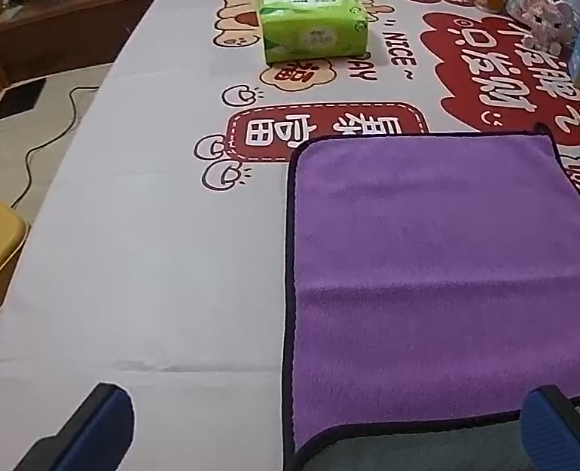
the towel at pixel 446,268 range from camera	359mm
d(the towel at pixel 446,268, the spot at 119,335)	268mm
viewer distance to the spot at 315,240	386mm
